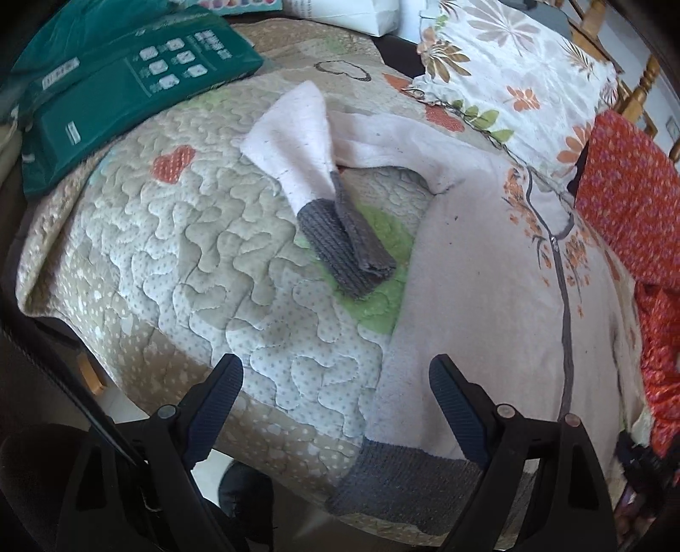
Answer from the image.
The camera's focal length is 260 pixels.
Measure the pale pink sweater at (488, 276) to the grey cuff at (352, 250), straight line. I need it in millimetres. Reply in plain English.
Somewhere around 137 millimeters.

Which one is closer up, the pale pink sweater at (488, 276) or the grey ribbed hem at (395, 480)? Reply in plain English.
The grey ribbed hem is closer to the camera.

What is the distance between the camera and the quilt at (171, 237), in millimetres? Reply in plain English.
Depth: 148 millimeters.

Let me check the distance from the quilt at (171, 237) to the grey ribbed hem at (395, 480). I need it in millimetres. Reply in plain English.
I'd say 212 millimeters.

